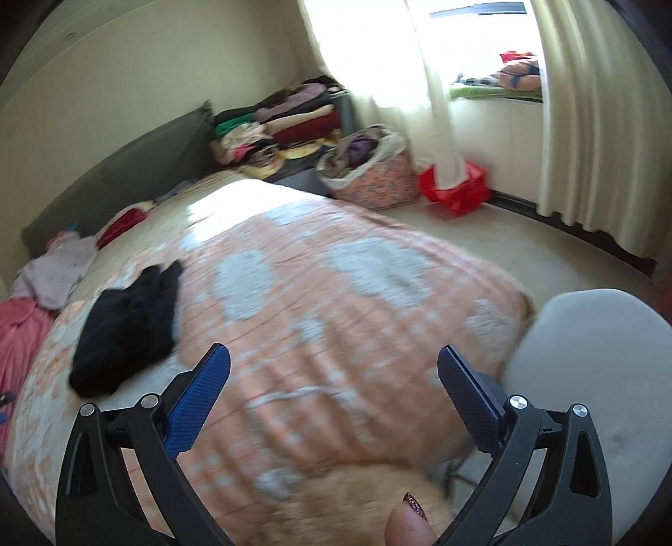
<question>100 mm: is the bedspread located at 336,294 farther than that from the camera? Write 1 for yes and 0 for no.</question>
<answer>1</answer>
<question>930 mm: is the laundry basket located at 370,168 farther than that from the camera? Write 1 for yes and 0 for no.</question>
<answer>1</answer>
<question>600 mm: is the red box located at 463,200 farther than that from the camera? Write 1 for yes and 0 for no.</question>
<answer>1</answer>
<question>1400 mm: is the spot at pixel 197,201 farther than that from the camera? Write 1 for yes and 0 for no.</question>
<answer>0</answer>
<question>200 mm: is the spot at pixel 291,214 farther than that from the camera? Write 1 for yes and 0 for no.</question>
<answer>1</answer>
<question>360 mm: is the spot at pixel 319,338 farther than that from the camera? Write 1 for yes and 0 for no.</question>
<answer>0</answer>
